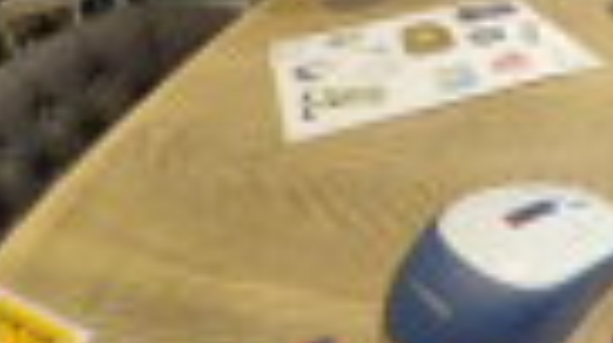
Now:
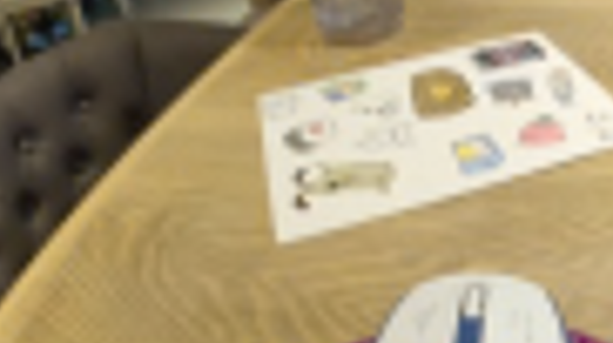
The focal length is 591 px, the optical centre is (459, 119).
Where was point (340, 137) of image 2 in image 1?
[341, 70]
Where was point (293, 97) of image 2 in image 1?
[300, 44]
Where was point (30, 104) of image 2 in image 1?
[49, 75]
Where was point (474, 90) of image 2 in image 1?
[455, 36]
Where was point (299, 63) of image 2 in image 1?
[305, 22]
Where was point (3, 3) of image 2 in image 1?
[3, 9]
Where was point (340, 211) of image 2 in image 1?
[340, 119]
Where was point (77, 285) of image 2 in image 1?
[109, 184]
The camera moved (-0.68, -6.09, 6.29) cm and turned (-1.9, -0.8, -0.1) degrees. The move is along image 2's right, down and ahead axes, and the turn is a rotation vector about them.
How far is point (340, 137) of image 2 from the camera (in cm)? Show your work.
Same point in image 1: (341, 70)
Lens distortion: small
With the camera's turn undone = (341, 70) rotated by (1.9, 0.8, 0.1) degrees = (349, 50)
Disparity in y = 50 - 137 = -87 px
Pixels from centre = 50 - 119 = -69 px
Depth = (focal length * move down - pixels from centre * move ahead) / disparity = (591 * (-6.09) - (-69) * 6.29) / (-87) = (-3599.19 - (-434.01)) / (-87) = -3165.18 / (-87) = 36.4 cm
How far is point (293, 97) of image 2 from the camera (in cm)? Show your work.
Same point in image 1: (300, 44)
Lens distortion: small
With the camera's turn undone = (300, 44) rotated by (1.9, 0.8, 0.1) degrees = (308, 24)
Disparity in y = 24 - 97 = -73 px
Pixels from centre = 24 - 119 = -95 px
Depth = (focal length * move down - pixels from centre * move ahead) / disparity = (591 * (-6.09) - (-95) * 6.29) / (-73) = (-3599.19 - (-597.55)) / (-73) = -3001.64 / (-73) = 41.1 cm
